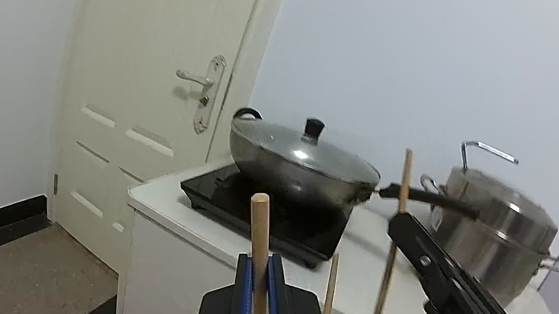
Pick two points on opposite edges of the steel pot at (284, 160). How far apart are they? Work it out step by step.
True size ≈ 29.4 cm
Edges: (229, 145), (379, 175)
Size in the image = √((379 - 229)² + (175 - 145)²) = 153 px
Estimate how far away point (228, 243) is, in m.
0.498
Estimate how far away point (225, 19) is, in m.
0.898
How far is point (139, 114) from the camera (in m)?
1.103
